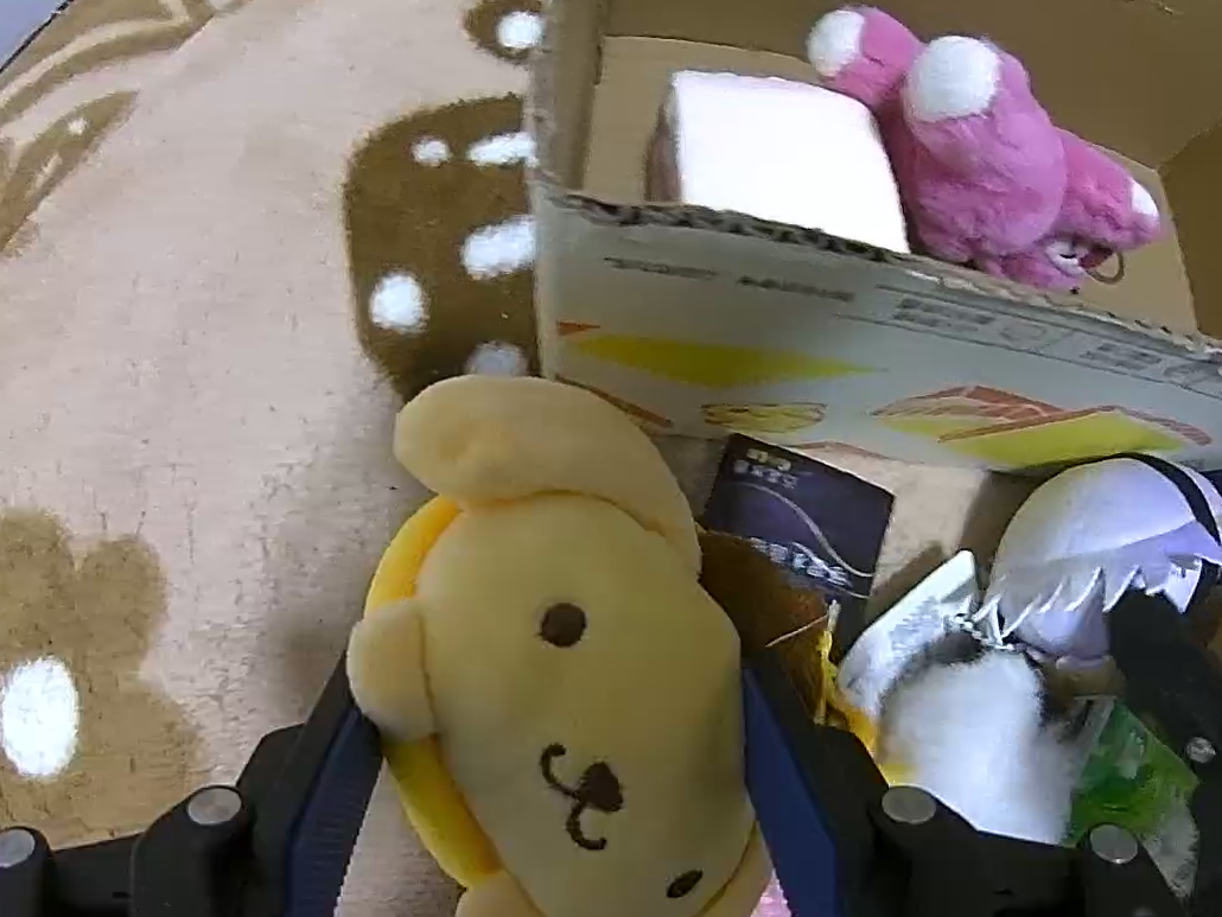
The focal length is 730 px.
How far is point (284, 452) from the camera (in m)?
0.186
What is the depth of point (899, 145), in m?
0.139
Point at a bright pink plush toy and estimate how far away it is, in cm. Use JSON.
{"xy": [1009, 196], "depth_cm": 12.6}
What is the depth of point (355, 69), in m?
0.213
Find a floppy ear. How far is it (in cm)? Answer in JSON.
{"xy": [475, 437], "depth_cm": 10.8}
